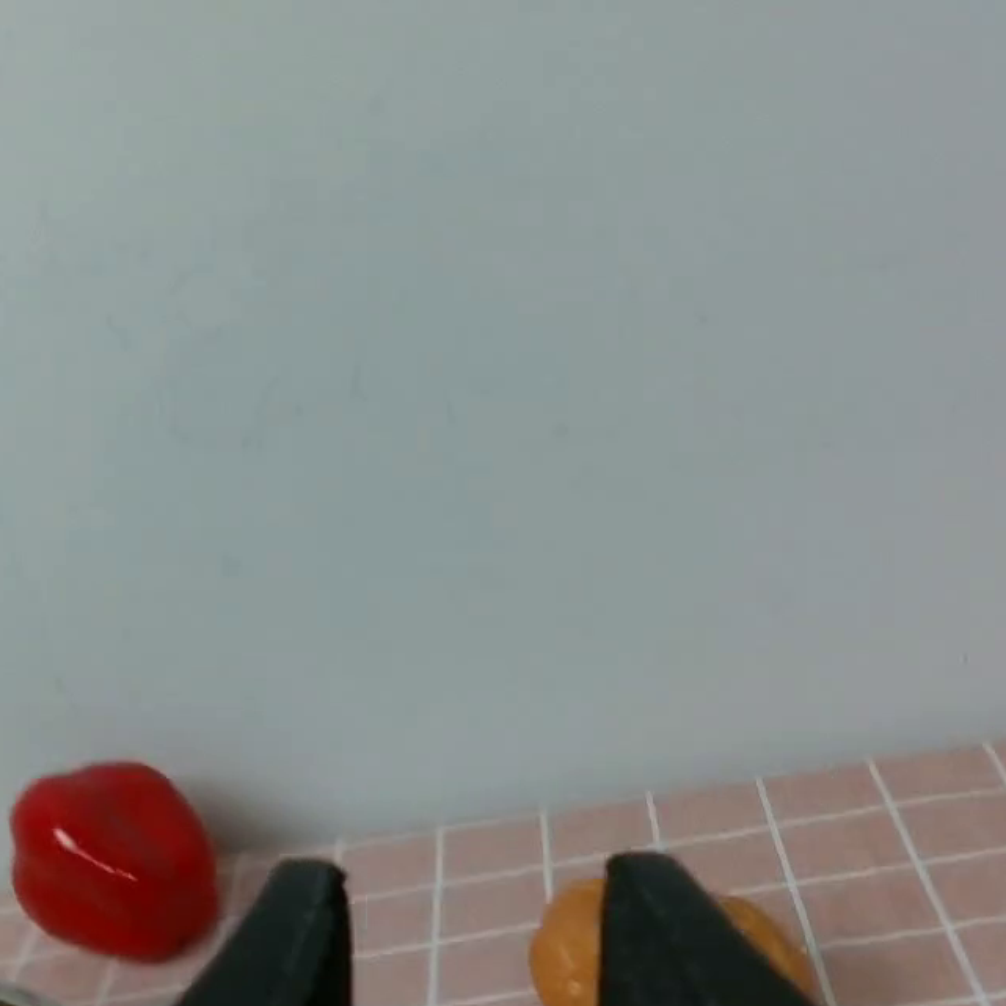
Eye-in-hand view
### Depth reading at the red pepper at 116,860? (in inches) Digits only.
21.7

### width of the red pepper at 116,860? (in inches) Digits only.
3.1

